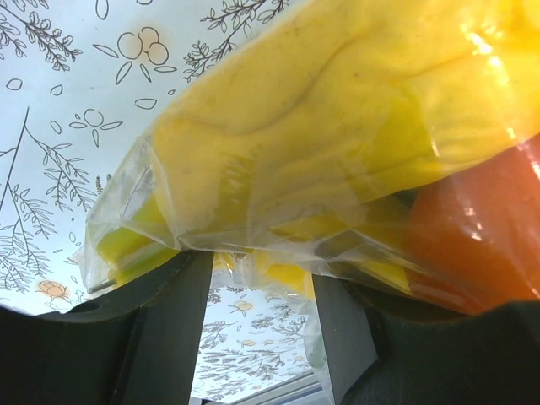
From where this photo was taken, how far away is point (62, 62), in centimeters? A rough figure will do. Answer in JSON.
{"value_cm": 12}
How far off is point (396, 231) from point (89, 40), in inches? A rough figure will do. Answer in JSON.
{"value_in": 5}
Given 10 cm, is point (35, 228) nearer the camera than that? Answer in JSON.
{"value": false}
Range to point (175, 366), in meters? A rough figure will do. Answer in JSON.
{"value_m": 0.09}
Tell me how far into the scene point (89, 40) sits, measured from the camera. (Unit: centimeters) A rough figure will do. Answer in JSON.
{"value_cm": 12}
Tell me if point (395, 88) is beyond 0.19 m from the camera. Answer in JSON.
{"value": false}
